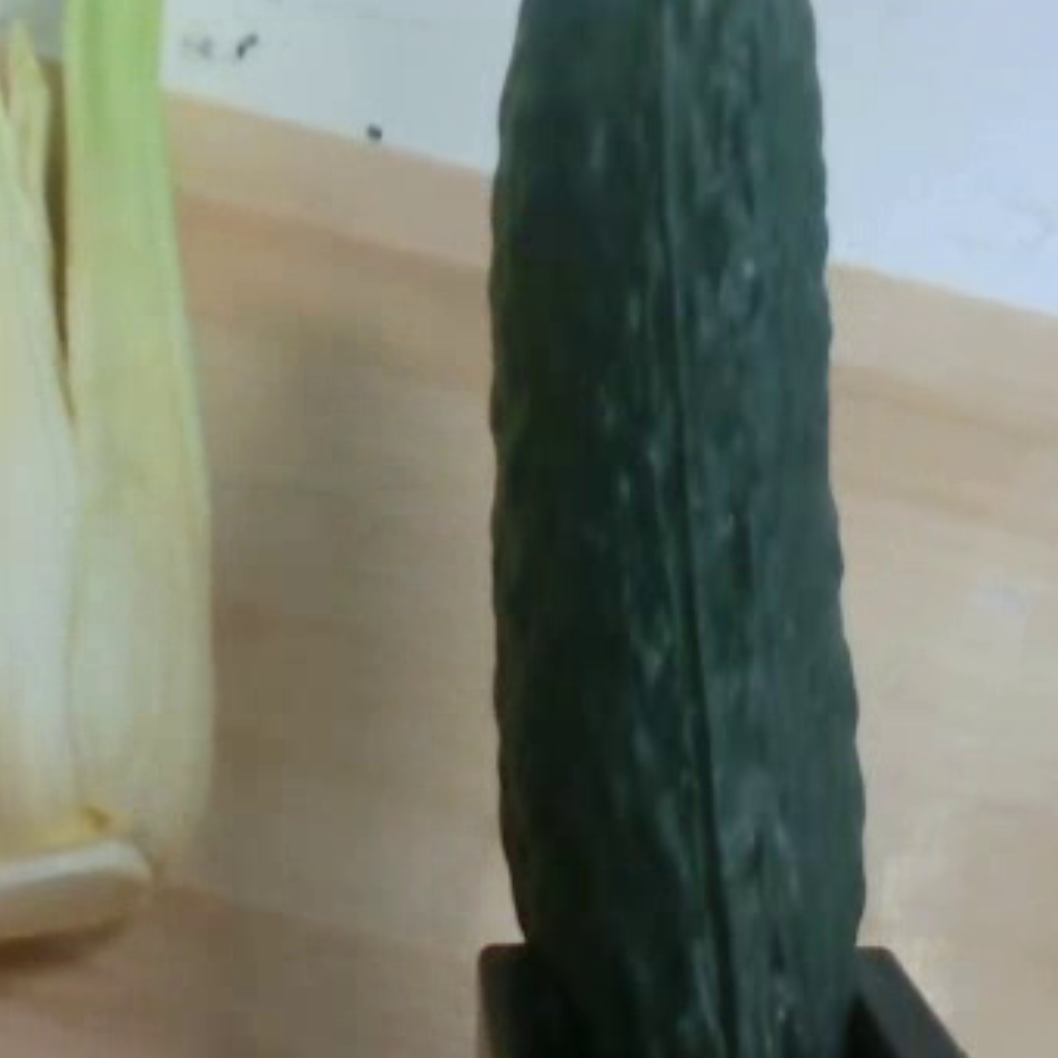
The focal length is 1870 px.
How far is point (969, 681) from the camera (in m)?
0.302
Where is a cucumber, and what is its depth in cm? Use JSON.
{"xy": [681, 789], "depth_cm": 15.2}
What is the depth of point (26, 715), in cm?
24.4
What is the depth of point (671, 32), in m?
0.162
